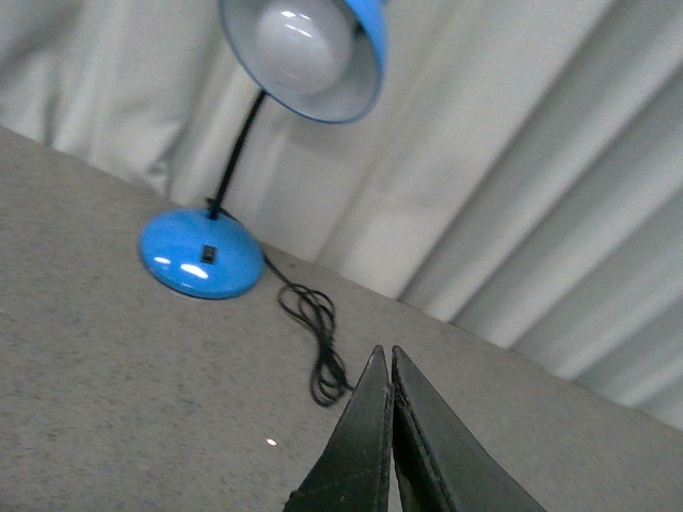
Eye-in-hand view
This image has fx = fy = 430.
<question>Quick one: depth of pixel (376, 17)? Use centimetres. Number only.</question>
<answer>24.8</answer>
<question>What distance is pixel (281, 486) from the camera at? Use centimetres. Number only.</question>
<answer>33.9</answer>
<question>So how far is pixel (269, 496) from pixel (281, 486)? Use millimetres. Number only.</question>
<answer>13</answer>
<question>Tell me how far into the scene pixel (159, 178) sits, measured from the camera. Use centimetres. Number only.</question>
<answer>53.2</answer>
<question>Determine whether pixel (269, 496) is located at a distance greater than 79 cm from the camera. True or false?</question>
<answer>False</answer>
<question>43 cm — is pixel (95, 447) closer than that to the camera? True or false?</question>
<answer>True</answer>
